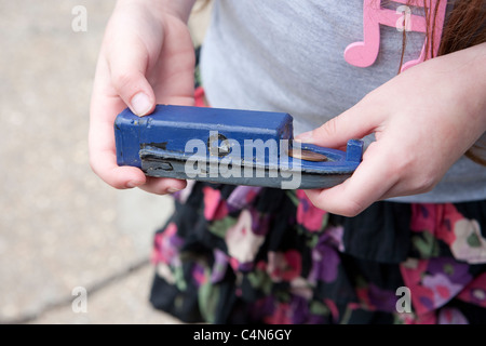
1. 3 cm of clearance, enough for the blue toy boat located at (x=229, y=148)? Reply YES or NO.
NO
2. What size is the blue toy boat located at (x=229, y=148) along its longest edge? (Unit: cm) Roughly is fine. Number only.
14
3. Depth reading at the blue toy boat located at (x=229, y=148)? (Unit: cm) Roughly is fine. Number only.
52
